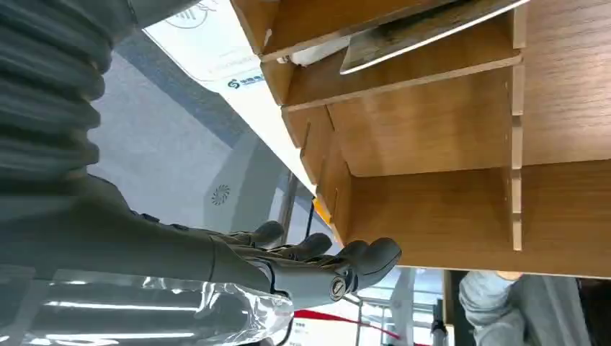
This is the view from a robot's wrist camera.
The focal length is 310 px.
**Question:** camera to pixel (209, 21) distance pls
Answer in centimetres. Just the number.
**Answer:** 19.0

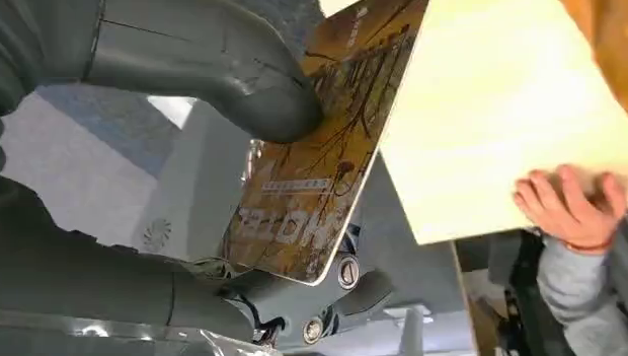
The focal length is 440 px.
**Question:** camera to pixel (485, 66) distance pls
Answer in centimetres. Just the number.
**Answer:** 32.7

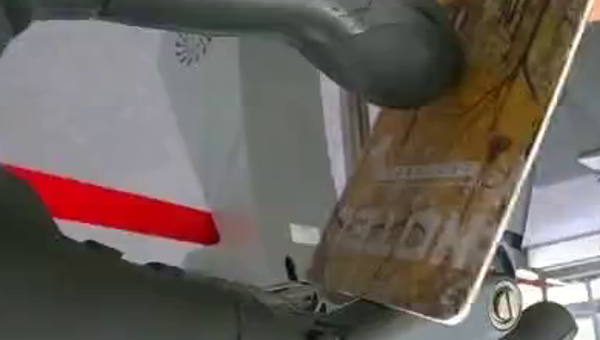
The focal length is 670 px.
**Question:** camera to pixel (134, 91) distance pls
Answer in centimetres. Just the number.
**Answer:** 239.2

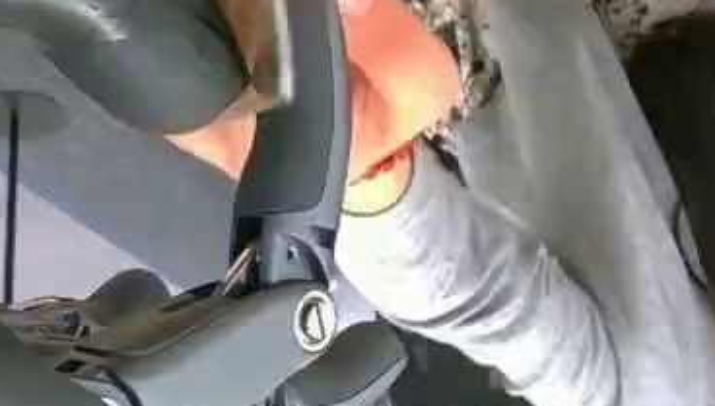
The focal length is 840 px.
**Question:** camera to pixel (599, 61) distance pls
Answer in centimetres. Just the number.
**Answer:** 70.9

